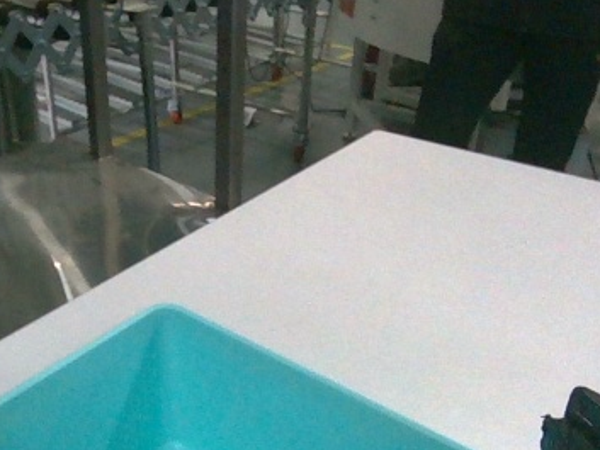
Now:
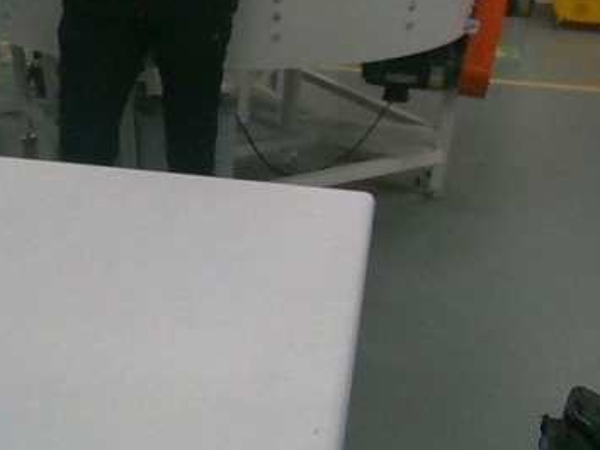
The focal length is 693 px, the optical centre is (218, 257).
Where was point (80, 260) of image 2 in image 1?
[493, 234]
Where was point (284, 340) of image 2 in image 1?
out of view
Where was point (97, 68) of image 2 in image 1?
[466, 75]
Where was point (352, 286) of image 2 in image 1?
out of view
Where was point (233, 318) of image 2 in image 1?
out of view
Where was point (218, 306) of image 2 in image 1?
out of view
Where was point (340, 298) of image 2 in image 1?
out of view
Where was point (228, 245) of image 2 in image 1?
out of view
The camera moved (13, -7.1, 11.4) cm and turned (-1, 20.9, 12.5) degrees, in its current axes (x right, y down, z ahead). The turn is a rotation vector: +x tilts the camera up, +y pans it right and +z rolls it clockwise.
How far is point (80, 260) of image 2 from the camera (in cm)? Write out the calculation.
In image 1: (493, 234)
Lens distortion: small
Without the rotation = (493, 234) rotated by (1, -20.9, -12.5) degrees = (217, 195)
Shift in x = 217 - 80 = 137 px
Pixels from centre = 217 - 218 = -1 px
Depth = (focal length · move right - pixels from centre · move ahead) / shift = (693 · 13 - (-1) · 11.4) / 137 = (9009 - (-11.4)) / 137 = 9020.4 / 137 = 65.8 cm
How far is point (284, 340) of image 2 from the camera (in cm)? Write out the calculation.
In image 1: out of view, so can't triangulate
Depth ≈ 53.6 cm
